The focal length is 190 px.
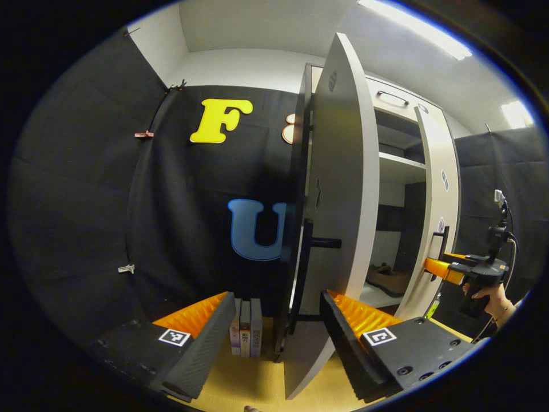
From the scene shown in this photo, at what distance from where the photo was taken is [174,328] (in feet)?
0.246

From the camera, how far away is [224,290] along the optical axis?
0.888 metres

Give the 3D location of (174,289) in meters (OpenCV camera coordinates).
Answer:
(-0.565, 0.529, 0.811)

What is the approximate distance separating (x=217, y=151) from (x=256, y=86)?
0.596 meters

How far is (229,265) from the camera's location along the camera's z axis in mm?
895

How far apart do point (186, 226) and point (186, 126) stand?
2.074ft

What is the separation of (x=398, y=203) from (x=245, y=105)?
1.017m

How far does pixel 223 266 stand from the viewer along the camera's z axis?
0.889 metres

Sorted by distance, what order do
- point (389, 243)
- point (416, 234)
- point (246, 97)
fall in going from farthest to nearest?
point (246, 97)
point (389, 243)
point (416, 234)

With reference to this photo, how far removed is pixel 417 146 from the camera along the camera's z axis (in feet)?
1.850

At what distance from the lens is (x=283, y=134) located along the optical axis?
0.966 metres

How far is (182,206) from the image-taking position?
849 millimetres

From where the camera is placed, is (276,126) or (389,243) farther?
(276,126)

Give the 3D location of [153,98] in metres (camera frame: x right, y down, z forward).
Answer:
(-0.736, -0.746, 0.733)

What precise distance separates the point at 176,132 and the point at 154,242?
688 mm

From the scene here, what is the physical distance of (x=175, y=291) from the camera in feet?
2.665

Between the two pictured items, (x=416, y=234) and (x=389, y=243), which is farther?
(x=389, y=243)

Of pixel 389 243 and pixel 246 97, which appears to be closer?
pixel 389 243

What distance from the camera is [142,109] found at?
0.687 meters

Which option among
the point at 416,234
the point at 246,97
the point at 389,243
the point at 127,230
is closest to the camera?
the point at 416,234

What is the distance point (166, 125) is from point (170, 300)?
1.144 metres

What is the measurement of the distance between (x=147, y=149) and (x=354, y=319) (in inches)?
44.13

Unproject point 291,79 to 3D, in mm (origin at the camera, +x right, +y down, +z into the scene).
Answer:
(116, -1029, 1005)
